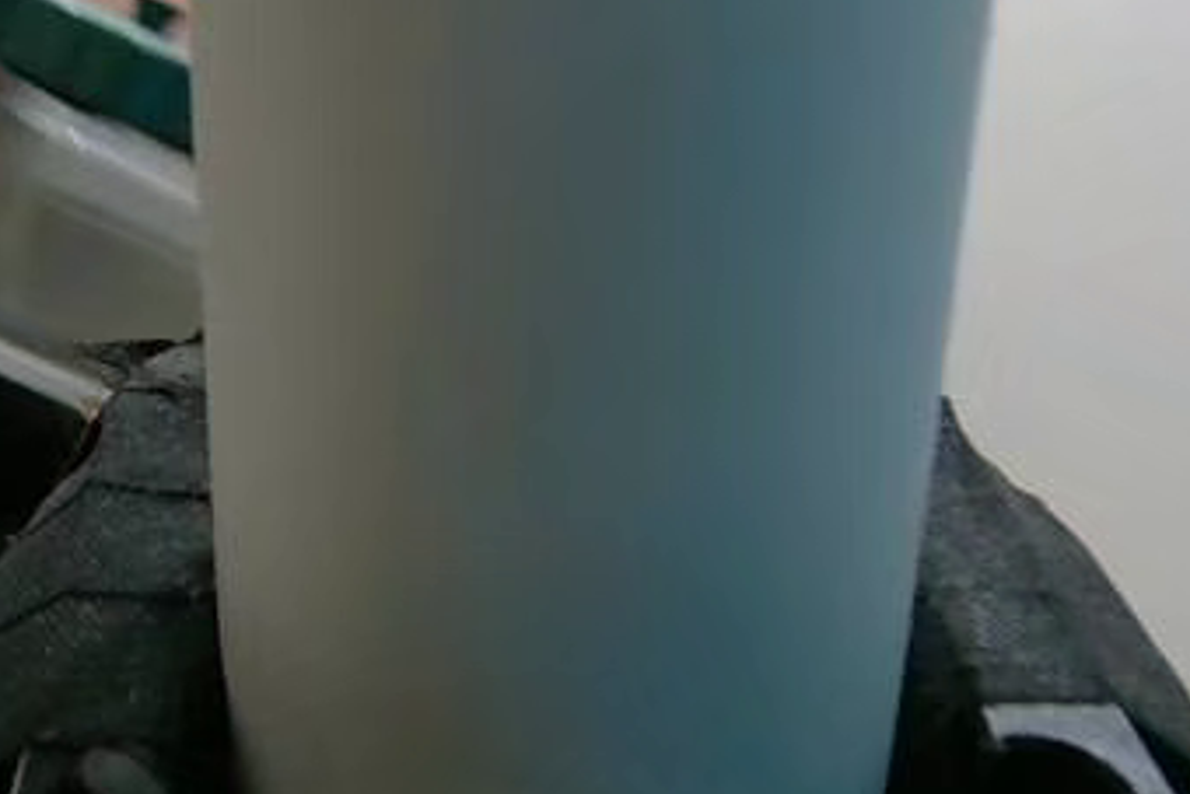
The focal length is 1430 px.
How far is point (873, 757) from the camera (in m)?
0.062
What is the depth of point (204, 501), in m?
0.071
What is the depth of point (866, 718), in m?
0.060
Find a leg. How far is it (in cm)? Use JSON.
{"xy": [593, 89], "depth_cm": 5.3}
